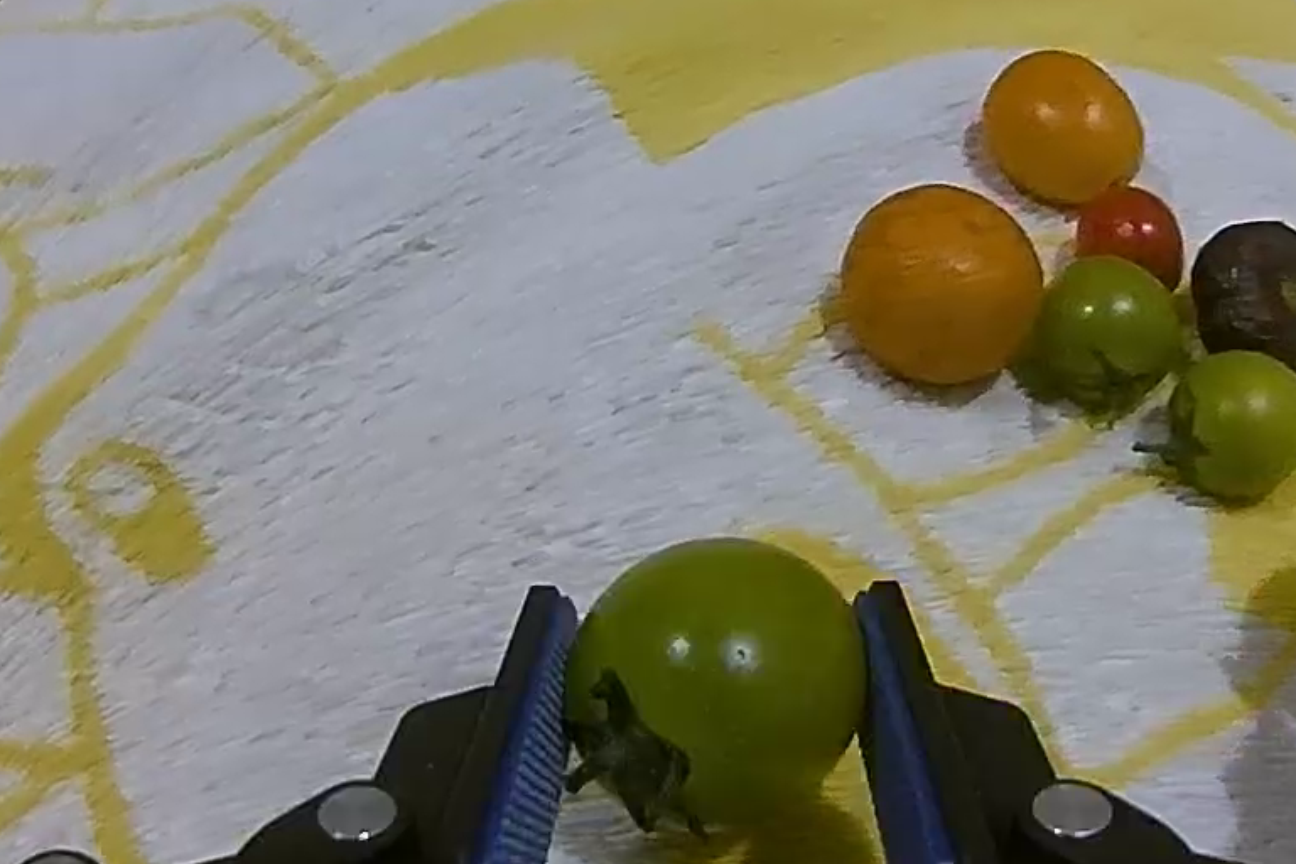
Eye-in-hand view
**Question:** If a line-scan sensor read this frame column by column starting from the right edge, which would it capture first, the big orange @ (944, 275) or the green tomato @ (719, 664)?
**Answer:** The big orange.

**Question:** If the green tomato @ (719, 664) is to end up where the small red tomato @ (1123, 221) is now, must it go left or right in the camera view?
**Answer:** Right.

